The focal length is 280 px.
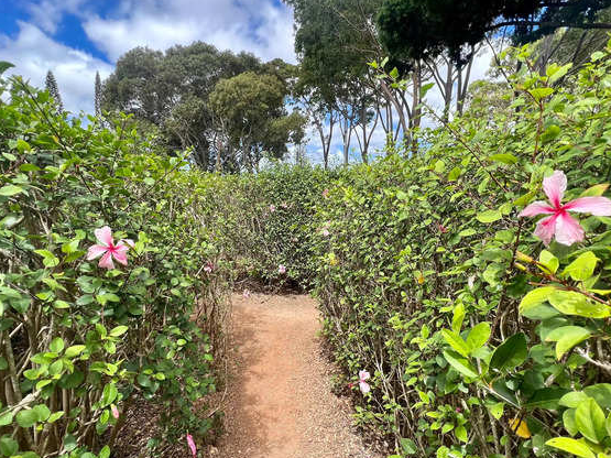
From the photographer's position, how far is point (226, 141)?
18807 millimetres

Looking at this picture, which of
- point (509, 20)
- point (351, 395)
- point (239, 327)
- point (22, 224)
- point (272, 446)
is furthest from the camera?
point (509, 20)

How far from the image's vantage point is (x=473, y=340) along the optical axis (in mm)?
624

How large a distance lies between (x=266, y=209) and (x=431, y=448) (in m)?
4.79

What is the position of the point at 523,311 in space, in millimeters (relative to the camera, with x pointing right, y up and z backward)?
(440, -171, -605)

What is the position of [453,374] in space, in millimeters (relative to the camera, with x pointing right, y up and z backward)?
(489, -495, -967)

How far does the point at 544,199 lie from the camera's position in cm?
83

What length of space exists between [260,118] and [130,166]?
53.9 ft

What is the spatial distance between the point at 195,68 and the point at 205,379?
2229 cm

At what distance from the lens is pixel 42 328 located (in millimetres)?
1175

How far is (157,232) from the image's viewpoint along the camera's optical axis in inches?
63.8

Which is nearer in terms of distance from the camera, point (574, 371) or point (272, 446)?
point (574, 371)

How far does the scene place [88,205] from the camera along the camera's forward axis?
1278 mm

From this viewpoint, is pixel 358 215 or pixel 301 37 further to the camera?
pixel 301 37

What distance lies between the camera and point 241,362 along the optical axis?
3.02 metres

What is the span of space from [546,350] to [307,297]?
15.2 ft

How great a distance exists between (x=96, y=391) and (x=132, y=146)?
160 cm

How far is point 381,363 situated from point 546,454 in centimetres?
154

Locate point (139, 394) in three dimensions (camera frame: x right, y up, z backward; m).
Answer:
(-1.25, -1.24, -1.94)

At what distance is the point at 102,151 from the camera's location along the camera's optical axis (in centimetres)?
141

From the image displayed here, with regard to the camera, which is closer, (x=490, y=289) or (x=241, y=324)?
(x=490, y=289)

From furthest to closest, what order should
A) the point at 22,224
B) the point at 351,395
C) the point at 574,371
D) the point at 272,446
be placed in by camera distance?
the point at 351,395 → the point at 272,446 → the point at 22,224 → the point at 574,371

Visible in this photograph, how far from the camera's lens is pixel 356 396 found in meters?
2.56
